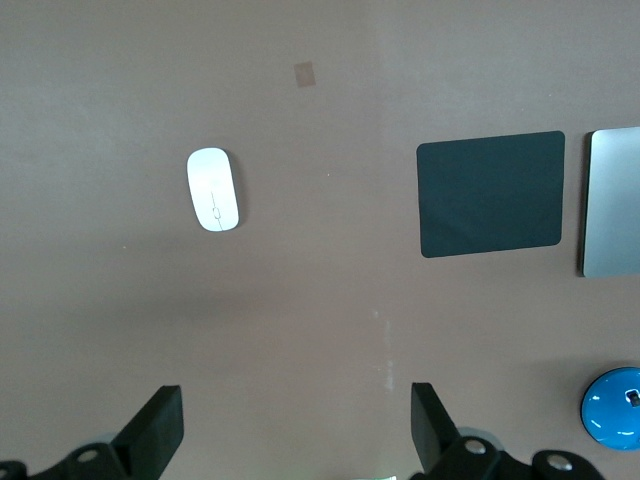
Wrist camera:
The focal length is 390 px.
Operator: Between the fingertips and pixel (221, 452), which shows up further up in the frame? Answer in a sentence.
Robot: In the frame, the fingertips appear further up.
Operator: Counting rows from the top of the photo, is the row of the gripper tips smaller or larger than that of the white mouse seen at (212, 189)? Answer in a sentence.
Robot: The row number is larger for the gripper tips.
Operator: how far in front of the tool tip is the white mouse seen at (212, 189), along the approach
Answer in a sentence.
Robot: Measured along the approach axis, the fingertips are short of the white mouse seen at (212, 189) by 14.8 in.
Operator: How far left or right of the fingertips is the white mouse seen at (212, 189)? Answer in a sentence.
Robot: Taken left-right from the claw, the white mouse seen at (212, 189) is located 5.6 in left.
